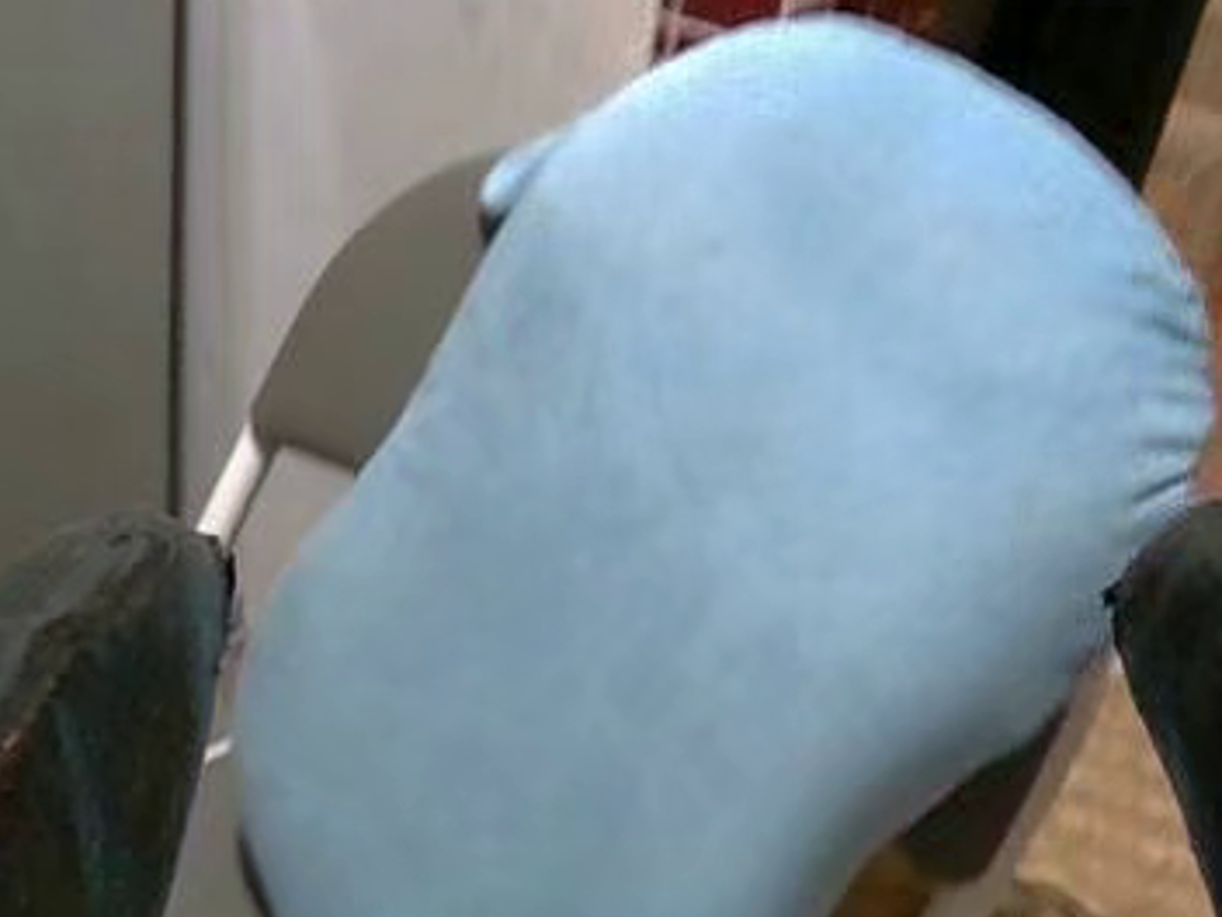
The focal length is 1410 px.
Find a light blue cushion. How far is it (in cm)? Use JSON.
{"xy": [734, 543], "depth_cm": 49.2}
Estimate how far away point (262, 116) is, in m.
0.84
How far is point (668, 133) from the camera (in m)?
0.54
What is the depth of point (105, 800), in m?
0.08
